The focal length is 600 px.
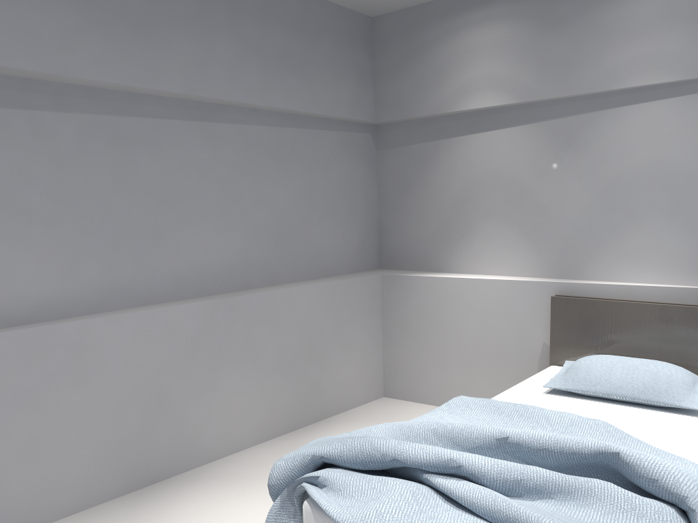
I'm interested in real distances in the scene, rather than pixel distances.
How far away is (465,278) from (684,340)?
1312mm

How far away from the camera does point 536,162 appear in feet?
12.4

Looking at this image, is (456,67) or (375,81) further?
(375,81)

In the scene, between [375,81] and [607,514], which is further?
[375,81]

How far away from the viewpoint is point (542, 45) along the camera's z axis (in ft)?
11.9

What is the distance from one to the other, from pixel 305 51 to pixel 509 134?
1408 millimetres

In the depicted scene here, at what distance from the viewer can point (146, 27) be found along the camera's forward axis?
2.97 meters

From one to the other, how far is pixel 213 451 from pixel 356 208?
6.50 ft

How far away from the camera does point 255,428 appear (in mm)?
3557

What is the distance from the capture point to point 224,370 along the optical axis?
3386 mm

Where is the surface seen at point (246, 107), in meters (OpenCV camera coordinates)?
(-0.61, -0.93, 3.62)

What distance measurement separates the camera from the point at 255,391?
11.7 feet

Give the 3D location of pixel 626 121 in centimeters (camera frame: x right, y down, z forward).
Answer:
(157, -79, 343)

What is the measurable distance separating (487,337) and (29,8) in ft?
10.0

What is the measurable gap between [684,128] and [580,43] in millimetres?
757

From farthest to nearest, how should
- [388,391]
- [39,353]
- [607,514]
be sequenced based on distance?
[388,391]
[39,353]
[607,514]

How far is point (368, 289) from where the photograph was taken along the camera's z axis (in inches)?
167

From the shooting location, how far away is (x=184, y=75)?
10.3 ft

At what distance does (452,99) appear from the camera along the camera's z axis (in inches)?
159

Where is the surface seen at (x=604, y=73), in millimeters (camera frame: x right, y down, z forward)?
(1448, -1067, 3421)

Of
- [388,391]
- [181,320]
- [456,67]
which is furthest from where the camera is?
[388,391]

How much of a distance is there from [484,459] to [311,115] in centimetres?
272

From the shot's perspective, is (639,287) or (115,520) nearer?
(115,520)
